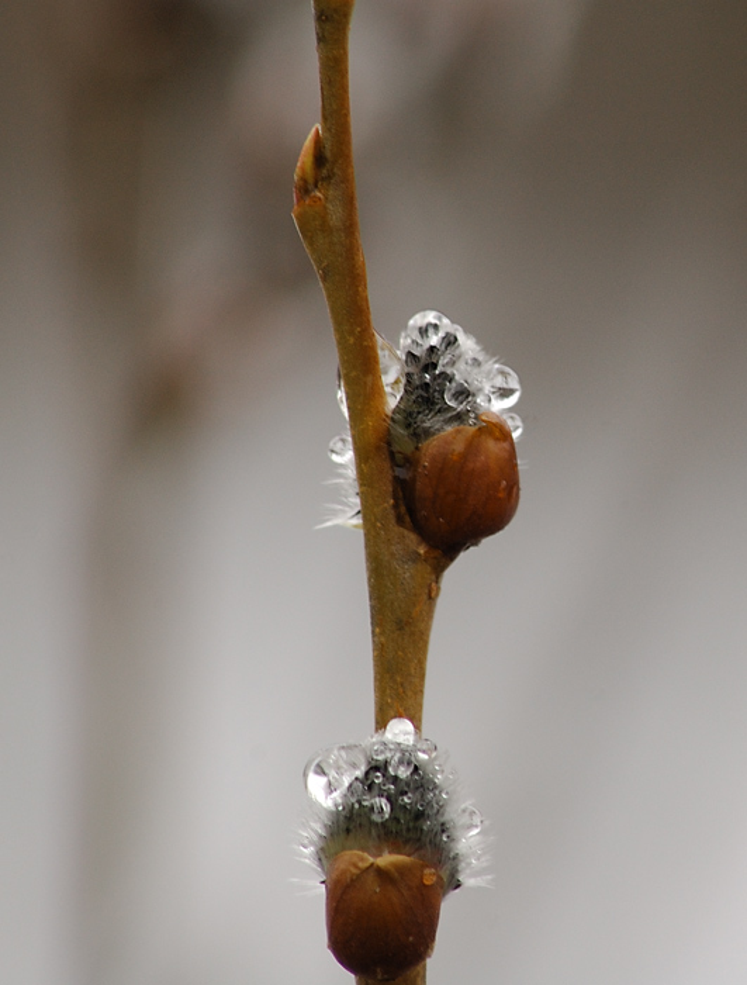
**How much distance separates the camera from the reddish brown scale at (x=463, y=484) in inches?**
It's 2.8 inches away.

**I'd like the distance from the camera to the upper bud at (x=445, y=435). In inches, please.**
2.9 inches or so.

**Less than 2 inches from the camera: is that where the surface at (x=356, y=818) is? Write 1 for yes and 0 for no.**
0

**Camera-to-surface at (x=459, y=453) range in inches?**
The camera is 2.8 inches from the surface at (x=459, y=453).

**What's the depth of the surface at (x=415, y=790) in this frame in inches?**
2.8 inches, roughly.

